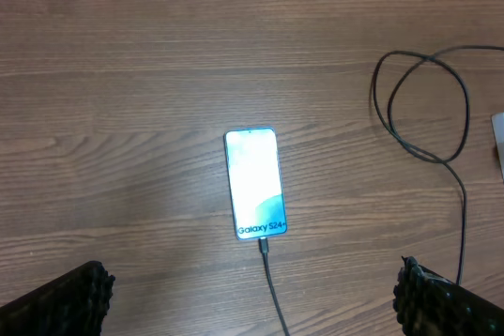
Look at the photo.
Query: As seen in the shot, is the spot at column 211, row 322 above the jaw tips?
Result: No.
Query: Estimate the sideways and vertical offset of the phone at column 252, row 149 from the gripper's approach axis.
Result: 6 mm to the left / 98 mm down.
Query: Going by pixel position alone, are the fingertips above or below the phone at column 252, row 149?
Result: Below.
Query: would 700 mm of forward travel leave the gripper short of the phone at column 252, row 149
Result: no
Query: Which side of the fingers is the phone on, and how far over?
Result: 6 mm to the left.
